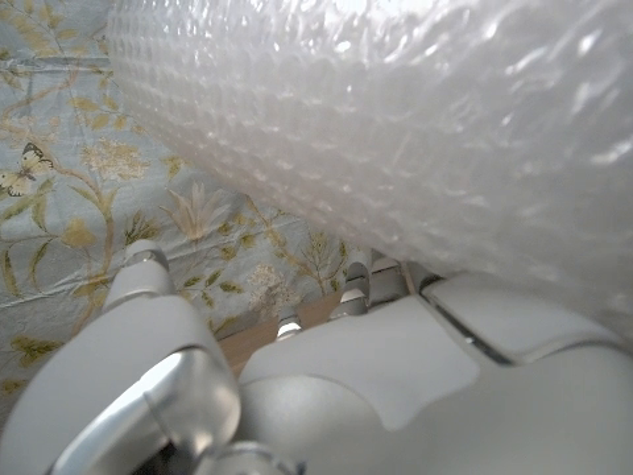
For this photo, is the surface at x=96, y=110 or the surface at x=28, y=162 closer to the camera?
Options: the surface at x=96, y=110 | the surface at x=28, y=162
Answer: the surface at x=28, y=162
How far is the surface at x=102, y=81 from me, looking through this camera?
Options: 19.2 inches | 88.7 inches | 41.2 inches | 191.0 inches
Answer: 19.2 inches
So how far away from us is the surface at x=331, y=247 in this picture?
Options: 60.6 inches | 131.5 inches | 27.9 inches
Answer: 27.9 inches
